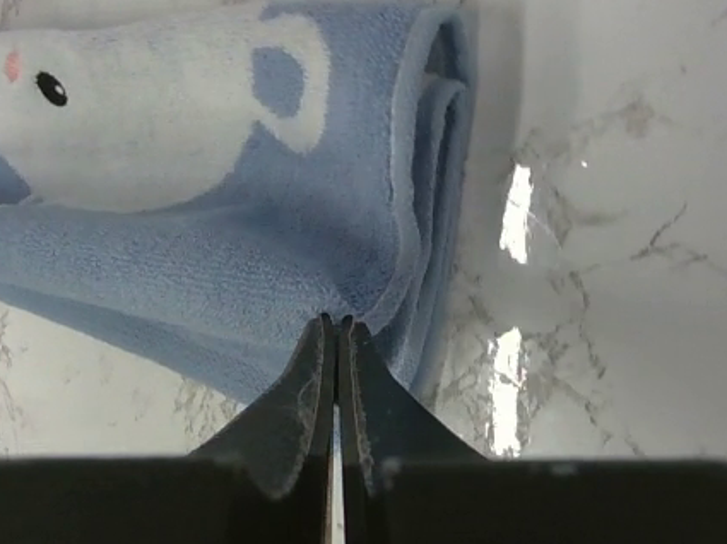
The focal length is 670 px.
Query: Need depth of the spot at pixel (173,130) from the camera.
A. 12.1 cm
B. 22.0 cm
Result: B
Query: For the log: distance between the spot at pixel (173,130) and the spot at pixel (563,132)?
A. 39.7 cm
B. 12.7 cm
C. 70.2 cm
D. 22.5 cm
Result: B
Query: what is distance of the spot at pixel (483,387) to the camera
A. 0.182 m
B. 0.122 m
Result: A
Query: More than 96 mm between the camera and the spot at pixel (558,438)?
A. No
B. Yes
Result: B
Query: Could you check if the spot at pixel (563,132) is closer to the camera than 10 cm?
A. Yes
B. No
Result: B
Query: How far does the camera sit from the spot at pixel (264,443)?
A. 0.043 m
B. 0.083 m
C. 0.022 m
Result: B
